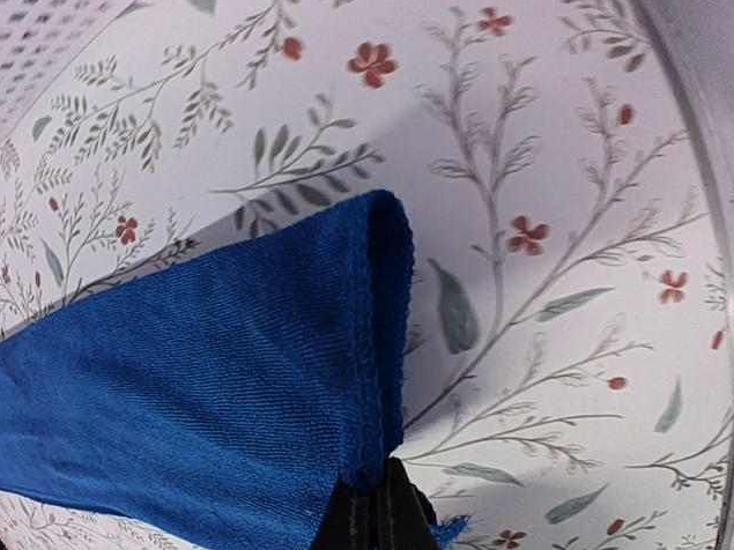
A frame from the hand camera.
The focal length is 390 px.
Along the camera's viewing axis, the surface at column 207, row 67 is 13 centimetres out.
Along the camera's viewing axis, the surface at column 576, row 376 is 13 centimetres out.
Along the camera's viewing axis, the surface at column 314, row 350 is 13 centimetres out.
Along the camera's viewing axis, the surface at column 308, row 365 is 13 centimetres out.
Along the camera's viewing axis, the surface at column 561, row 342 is 13 centimetres out.
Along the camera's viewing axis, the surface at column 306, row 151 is 13 centimetres out.
